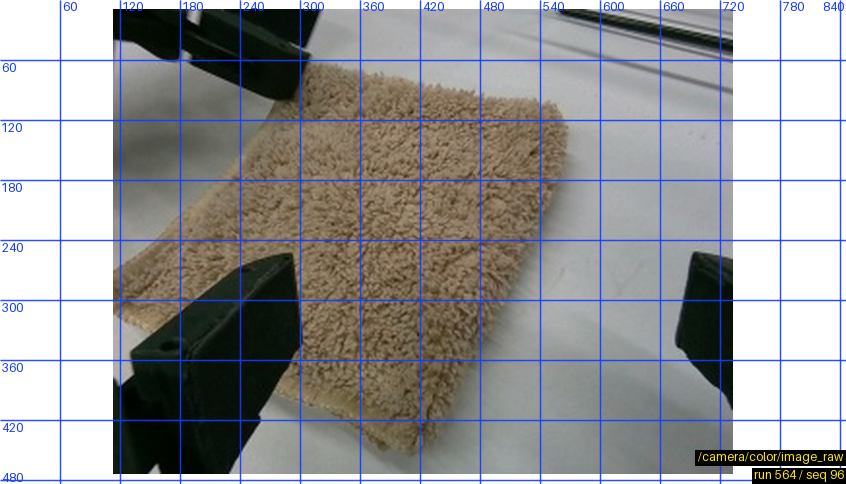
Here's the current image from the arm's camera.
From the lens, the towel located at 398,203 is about 15 cm away.
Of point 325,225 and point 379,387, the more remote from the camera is point 325,225.
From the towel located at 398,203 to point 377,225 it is 1 cm.
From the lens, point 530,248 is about 14 cm away.
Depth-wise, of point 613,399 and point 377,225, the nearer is point 613,399.
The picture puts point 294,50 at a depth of 17 cm.
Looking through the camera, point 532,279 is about 14 cm away.
